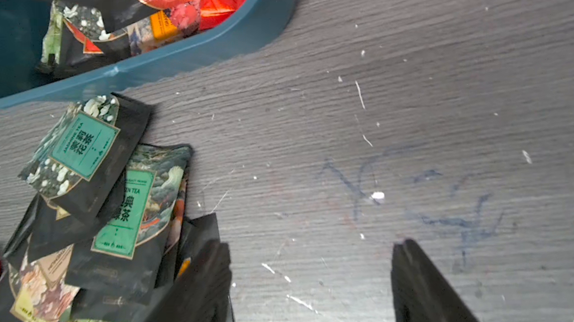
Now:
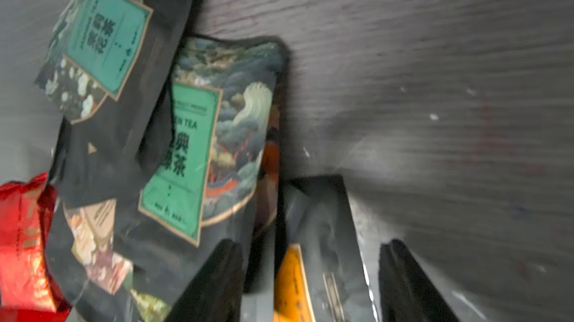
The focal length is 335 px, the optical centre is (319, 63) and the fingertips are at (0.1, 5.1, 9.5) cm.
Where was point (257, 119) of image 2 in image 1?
[174, 185]
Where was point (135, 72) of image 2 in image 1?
[103, 164]
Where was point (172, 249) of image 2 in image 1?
[113, 266]
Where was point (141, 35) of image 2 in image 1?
[111, 143]
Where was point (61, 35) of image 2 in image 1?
[46, 144]
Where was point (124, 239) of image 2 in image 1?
[76, 272]
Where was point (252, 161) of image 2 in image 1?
[168, 207]
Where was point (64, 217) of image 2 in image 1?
[8, 283]
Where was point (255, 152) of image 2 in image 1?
[171, 202]
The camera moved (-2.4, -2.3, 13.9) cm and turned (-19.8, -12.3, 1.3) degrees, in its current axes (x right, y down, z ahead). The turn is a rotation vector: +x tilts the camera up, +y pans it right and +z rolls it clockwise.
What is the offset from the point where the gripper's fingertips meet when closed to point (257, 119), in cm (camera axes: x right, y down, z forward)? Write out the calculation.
In image 1: (174, 185)
Lens distortion: small, but non-square pixels can throw off triangulation
Depth by eye: about 11.1 cm
Right of the camera: about -2.0 cm
Down from the camera: about 1.7 cm
Offset = (right, down, depth) - fingertips = (-2.0, 1.7, 11.1) - (0.1, 5.1, 9.5) = (-2.1, -3.4, 1.6) cm
Is that point where the fingertips would close? no
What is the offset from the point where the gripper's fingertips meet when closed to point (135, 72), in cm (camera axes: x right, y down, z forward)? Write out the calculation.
In image 1: (103, 164)
Lens distortion: small
With the camera's turn undone = (103, 164) rotated by (19.8, 12.3, -1.3) degrees = (201, 44)
Parallax in x = 201 - 135 = 66 px
Pixels from centre = 201 - 319 = -118 px
Depth = (focal length * move right - pixels from centre * move ahead) / parallax = (335 * (-2.4) - (-118) * 13.9) / 66 = (-804 - (-1640.2)) / 66 = 836.2 / 66 = 12.7 cm
Right of the camera = (x - centre x) * depth / focal length = (135 - 319) * 12.7 / 335 = -7.0 cm
Down from the camera = (y - centre y) * depth / focal length = (72 - 63) * 12.7 / 335 = 0.3 cm
Offset = (right, down, depth) - fingertips = (-7.0, 0.3, 12.7) - (0.1, 5.1, 9.5) = (-7.1, -4.8, 3.2) cm
Is that point where the fingertips would close? no
